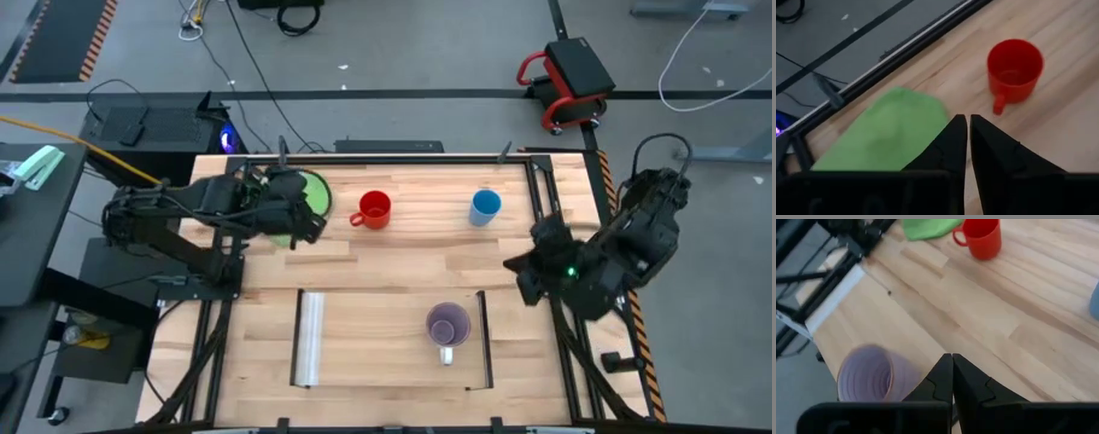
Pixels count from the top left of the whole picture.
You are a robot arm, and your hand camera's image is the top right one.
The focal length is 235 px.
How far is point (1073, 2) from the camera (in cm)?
50.4
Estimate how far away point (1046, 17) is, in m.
0.498
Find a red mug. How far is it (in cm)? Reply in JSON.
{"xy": [1014, 69], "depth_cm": 44.2}
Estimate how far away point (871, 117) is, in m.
0.442
